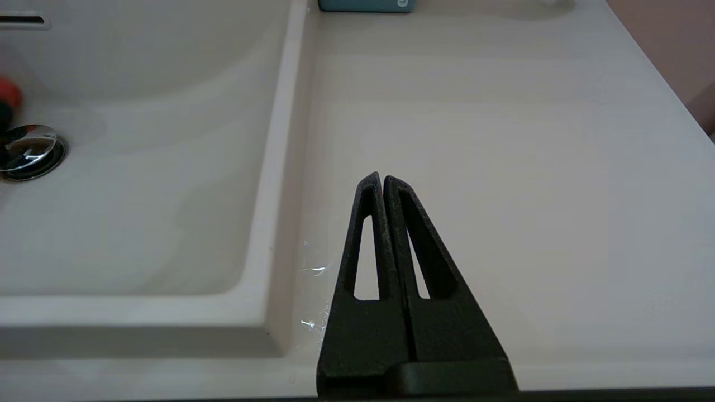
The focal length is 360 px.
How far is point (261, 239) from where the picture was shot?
217 mm

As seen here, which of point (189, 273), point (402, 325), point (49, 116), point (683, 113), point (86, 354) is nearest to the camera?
point (402, 325)

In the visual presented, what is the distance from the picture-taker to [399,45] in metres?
0.410

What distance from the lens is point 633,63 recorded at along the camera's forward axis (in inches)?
15.55

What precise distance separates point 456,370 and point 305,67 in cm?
32.1

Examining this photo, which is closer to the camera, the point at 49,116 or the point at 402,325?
the point at 402,325

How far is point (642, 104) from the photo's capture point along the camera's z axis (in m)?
0.360

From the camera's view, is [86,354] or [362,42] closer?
[86,354]

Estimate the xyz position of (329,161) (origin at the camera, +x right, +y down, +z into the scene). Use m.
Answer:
(-0.026, -0.036, 0.320)

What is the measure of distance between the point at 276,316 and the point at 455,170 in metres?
0.196

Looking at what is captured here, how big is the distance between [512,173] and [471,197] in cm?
4.8

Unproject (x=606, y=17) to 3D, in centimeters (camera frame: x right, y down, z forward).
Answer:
(31.1, -23.3, 44.5)

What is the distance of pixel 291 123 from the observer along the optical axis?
279mm

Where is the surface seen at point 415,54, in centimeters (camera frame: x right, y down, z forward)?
(6.4, -16.5, 40.1)

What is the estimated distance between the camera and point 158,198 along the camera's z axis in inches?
13.55

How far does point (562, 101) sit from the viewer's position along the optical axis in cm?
36.4

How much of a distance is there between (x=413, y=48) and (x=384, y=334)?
0.396m

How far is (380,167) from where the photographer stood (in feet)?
1.037

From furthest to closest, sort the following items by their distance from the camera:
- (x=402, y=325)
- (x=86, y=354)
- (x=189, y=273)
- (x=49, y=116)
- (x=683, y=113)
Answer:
1. (x=49, y=116)
2. (x=683, y=113)
3. (x=189, y=273)
4. (x=86, y=354)
5. (x=402, y=325)

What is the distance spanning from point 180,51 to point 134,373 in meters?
0.325

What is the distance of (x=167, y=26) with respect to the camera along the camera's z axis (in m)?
0.375

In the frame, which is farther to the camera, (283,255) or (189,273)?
(189,273)

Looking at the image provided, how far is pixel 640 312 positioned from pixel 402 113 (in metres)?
0.249
